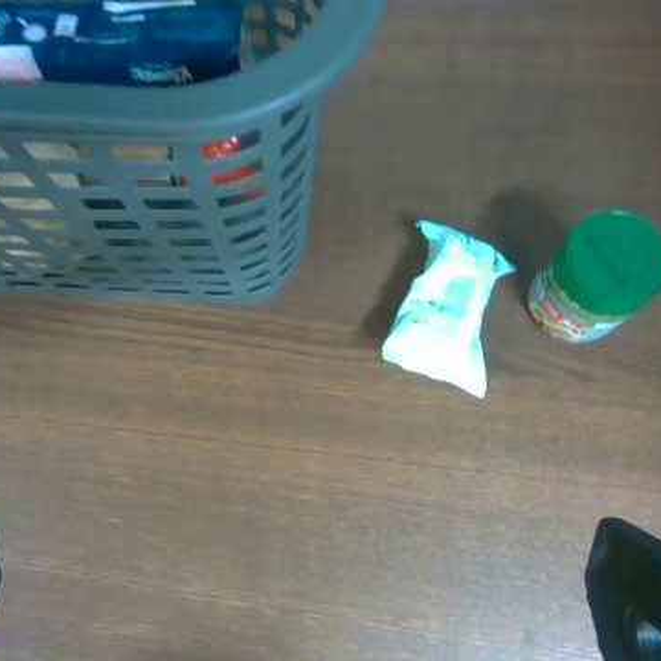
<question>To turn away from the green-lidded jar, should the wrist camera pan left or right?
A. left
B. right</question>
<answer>A</answer>
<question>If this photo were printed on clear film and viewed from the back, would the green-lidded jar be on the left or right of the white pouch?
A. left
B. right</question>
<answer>A</answer>
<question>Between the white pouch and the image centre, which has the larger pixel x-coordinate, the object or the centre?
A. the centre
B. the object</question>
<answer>B</answer>
